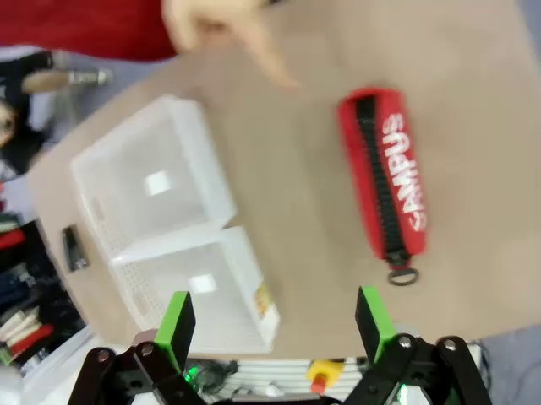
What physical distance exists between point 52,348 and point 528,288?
106.08 inches

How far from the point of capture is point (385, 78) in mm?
349

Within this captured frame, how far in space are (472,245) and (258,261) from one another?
0.340 meters

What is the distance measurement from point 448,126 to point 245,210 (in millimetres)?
323

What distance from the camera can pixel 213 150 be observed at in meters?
0.469

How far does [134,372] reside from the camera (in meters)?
0.087

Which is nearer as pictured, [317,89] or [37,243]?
[317,89]

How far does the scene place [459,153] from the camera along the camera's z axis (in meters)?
0.344

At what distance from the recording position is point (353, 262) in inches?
17.57

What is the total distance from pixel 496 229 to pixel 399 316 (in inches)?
8.20

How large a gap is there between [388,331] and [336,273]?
1.220ft

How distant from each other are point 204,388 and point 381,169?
904 mm

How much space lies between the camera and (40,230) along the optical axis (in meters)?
1.545

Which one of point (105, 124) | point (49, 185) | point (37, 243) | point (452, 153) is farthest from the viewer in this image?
point (37, 243)

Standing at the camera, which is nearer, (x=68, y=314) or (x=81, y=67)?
(x=81, y=67)

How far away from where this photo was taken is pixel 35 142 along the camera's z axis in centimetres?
150.5

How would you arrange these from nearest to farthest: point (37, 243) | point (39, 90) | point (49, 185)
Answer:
point (49, 185) < point (39, 90) < point (37, 243)

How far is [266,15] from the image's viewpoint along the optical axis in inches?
14.72

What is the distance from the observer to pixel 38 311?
1847 millimetres

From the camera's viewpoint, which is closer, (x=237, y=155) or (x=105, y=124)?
(x=237, y=155)

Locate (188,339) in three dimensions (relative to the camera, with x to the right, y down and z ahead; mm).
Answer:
(-36, 57, 119)

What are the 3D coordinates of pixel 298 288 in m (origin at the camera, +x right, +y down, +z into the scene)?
(0.045, 0.137, 0.496)

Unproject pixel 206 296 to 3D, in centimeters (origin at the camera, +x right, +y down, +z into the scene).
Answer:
(-12.7, 17.7, 57.4)
